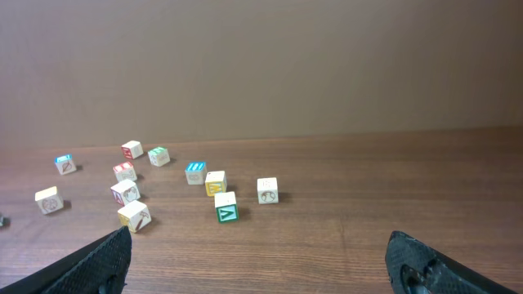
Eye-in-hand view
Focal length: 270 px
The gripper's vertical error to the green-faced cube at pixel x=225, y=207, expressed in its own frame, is 15.9 cm down.
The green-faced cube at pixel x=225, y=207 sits 28.3 cm from the gripper's fingertips.
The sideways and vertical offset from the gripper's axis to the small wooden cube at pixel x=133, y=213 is 17.7 cm to the left and 16.7 cm down.
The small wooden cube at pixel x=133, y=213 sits 33.0 cm from the gripper's fingertips.
